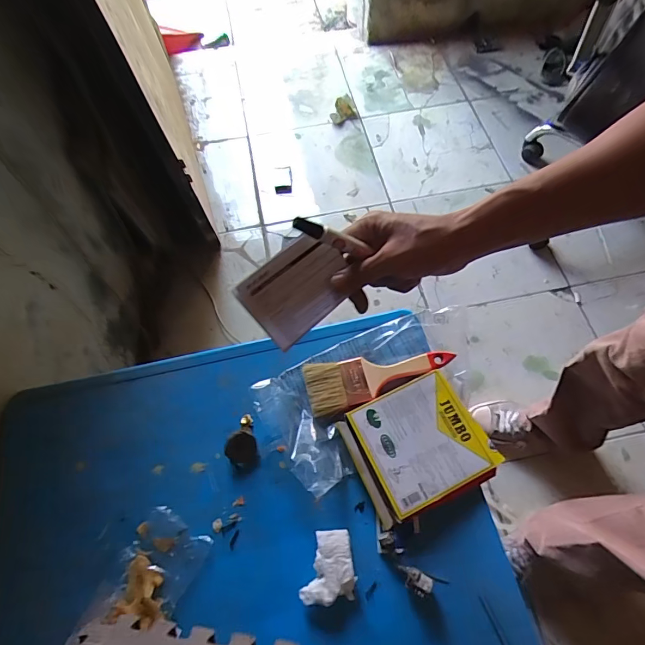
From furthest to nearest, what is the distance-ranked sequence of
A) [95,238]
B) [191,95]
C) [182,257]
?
[191,95]
[182,257]
[95,238]

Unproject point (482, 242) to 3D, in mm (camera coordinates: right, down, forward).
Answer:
(144, -72, 371)

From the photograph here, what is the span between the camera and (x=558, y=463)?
941 millimetres

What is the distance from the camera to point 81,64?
745 mm

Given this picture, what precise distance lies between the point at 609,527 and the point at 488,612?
13.32 inches

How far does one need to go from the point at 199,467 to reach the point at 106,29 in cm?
72.7

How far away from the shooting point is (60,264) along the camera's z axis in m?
0.796

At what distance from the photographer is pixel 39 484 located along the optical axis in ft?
1.661

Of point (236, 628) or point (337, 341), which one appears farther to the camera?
point (337, 341)

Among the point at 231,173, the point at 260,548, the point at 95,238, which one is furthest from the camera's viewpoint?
the point at 231,173

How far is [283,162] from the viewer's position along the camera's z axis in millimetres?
1342

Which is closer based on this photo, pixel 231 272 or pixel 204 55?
pixel 231 272

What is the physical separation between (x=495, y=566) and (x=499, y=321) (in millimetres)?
734

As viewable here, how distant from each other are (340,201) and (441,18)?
874 mm

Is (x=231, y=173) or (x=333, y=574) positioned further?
(x=231, y=173)

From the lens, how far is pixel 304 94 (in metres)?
1.520

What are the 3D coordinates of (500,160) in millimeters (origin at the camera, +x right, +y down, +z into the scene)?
(570, -517, 1322)

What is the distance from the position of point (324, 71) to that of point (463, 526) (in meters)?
1.634

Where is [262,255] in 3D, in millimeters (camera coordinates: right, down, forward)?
(-173, -193, 1194)

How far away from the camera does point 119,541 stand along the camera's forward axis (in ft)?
1.600

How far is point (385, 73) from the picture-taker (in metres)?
1.519

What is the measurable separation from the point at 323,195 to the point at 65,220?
2.390ft

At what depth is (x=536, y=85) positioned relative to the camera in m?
1.489
